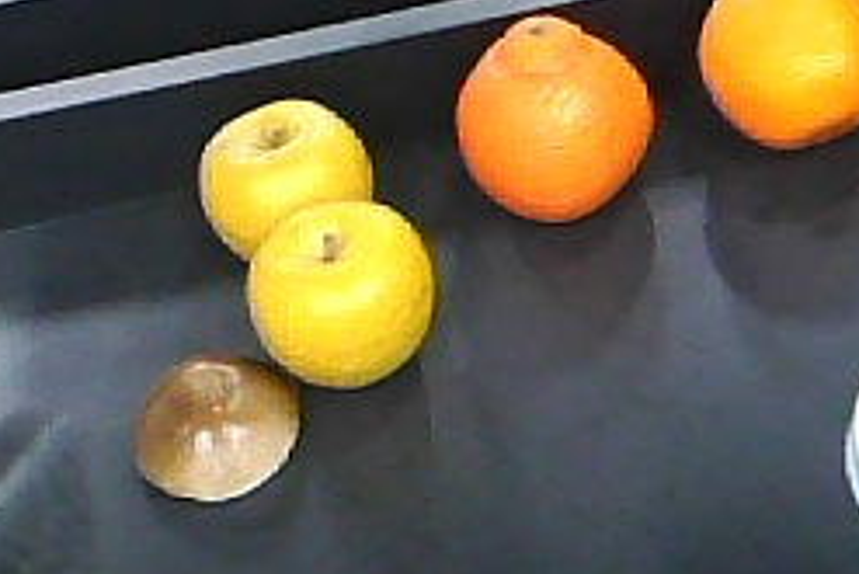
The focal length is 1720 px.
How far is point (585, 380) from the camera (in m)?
0.745
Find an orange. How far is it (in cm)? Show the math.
Location: (558, 109)
Opposite edges: (485, 53), (620, 189)
Span in pixels = sqrt((620 - 485)**2 + (189 - 53)**2) = 192 px
Real span ~ 8.9 cm
Depth = focal length * real span / span in pixels = 1720 * 8.9 / 192 = 79.7 cm
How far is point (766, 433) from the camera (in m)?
0.711
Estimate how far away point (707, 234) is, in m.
0.804
